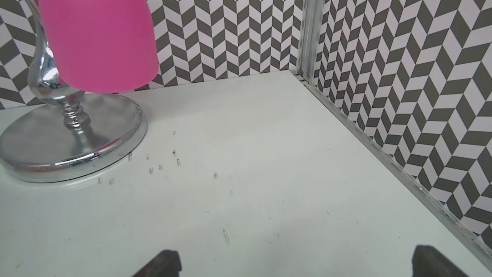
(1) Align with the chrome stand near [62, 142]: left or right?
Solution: left
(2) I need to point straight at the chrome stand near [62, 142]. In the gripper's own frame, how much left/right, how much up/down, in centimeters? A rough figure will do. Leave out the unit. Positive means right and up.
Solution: [-27, -6]
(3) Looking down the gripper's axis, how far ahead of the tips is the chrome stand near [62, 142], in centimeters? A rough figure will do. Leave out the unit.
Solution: 18
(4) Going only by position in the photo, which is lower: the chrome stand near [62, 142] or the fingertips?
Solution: the fingertips
